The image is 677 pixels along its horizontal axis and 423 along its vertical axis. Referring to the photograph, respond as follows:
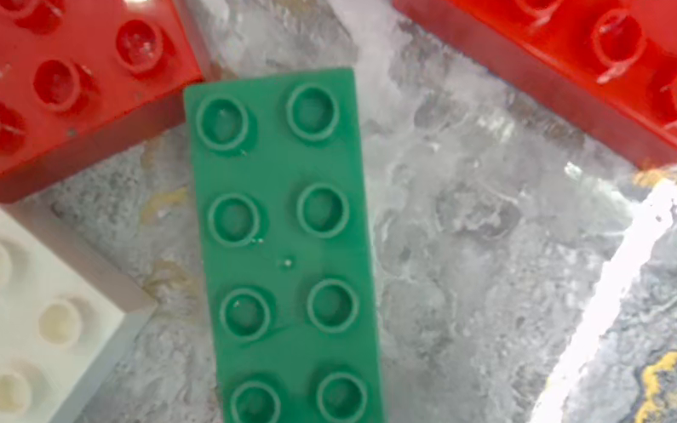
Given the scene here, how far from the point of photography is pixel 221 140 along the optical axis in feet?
0.36

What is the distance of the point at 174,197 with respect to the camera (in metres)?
0.13

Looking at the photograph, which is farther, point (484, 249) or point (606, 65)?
point (484, 249)

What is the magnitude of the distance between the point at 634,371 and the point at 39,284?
0.12 metres

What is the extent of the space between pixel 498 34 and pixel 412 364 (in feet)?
0.21

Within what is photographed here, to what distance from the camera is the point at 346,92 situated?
109mm

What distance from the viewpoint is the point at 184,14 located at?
117 millimetres

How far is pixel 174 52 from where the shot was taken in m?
0.11

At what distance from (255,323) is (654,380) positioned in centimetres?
8.8

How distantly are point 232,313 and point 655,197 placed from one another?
9.1cm

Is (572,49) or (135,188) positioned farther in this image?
(135,188)

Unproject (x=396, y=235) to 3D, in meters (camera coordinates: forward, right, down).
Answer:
(0.125, 0.013, 0.006)

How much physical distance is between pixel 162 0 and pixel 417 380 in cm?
8.6

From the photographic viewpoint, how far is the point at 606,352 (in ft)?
0.40

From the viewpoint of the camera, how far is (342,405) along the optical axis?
4.08 inches

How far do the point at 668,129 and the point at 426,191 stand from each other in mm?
46

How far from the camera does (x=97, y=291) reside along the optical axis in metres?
0.11

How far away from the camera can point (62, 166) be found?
12.1 cm

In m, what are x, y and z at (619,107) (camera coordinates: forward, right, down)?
(0.106, 0.051, -0.017)

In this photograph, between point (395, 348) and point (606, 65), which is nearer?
point (606, 65)

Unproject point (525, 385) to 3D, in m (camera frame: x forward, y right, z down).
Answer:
(0.122, 0.042, 0.036)
